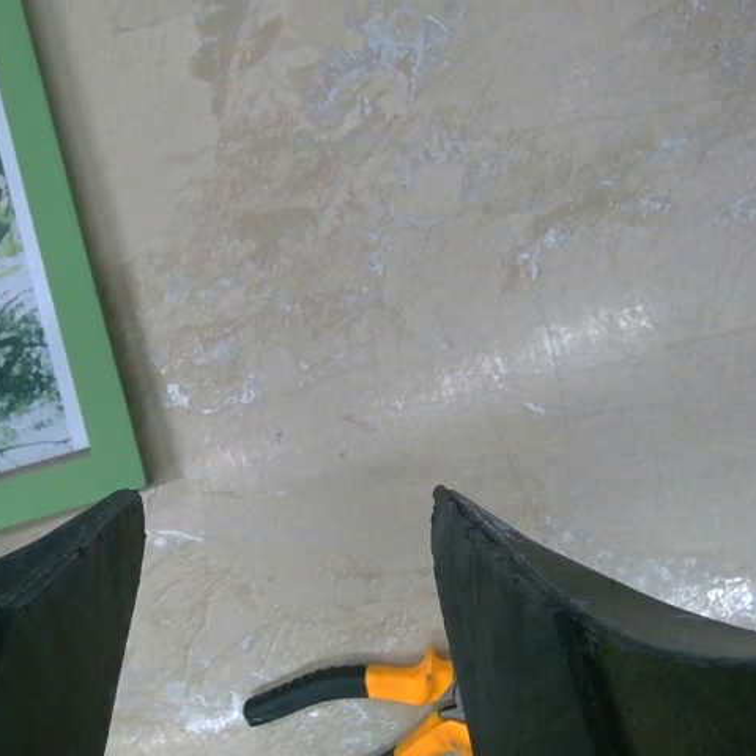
Measured at the fingertips, my distance to the yellow handle seen at (416,684) is 164 millimeters.
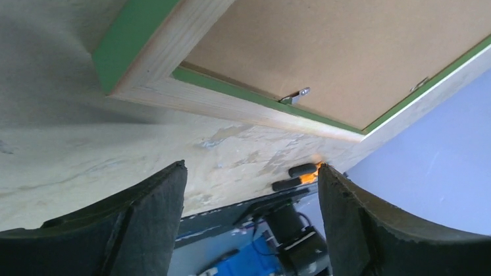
Measured at the fingertips, my distance to the metal clip seen at (291,99) is 55 millimeters.
